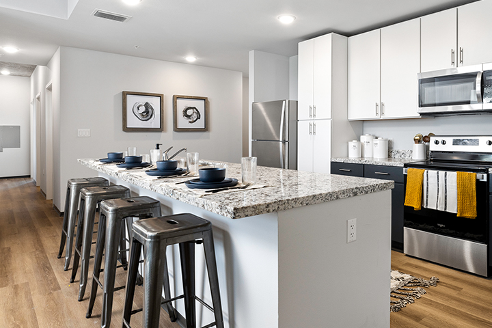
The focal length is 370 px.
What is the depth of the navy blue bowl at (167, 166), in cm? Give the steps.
Endpoints: (156, 165), (177, 165)
True size ≈ 12.7 cm
Size in pixels = 177 − 156 = 21 px
Depth = focal length × true size ÷ size in pixels = 370 × 12.7 ÷ 21 = 223.8 cm
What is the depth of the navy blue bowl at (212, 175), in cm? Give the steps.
Endpoints: (198, 174), (225, 174)
True size ≈ 12.2 cm
Size in pixels = 225 − 198 = 27 px
Depth = focal length × true size ÷ size in pixels = 370 × 12.2 ÷ 27 = 167.2 cm
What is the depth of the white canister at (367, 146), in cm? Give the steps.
Endpoints: (367, 134), (367, 157)
True size ≈ 26.1 cm
Size in pixels = 157 − 134 = 23 px
Depth = focal length × true size ÷ size in pixels = 370 × 26.1 ÷ 23 = 419.9 cm
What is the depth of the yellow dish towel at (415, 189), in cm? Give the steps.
Endpoints: (418, 168), (414, 210)
True size ≈ 35.8 cm
Size in pixels = √((418 − 414)² + (210 − 168)²) = 42 px
Depth = focal length × true size ÷ size in pixels = 370 × 35.8 ÷ 42 = 315.4 cm
